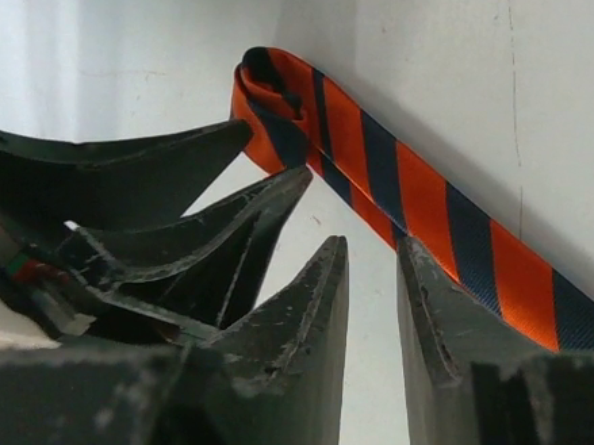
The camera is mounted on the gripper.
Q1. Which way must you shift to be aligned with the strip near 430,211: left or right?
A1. right

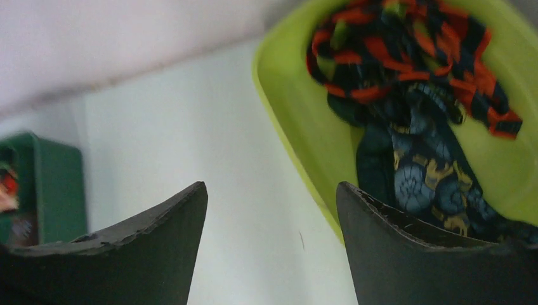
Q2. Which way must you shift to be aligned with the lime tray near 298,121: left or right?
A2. right

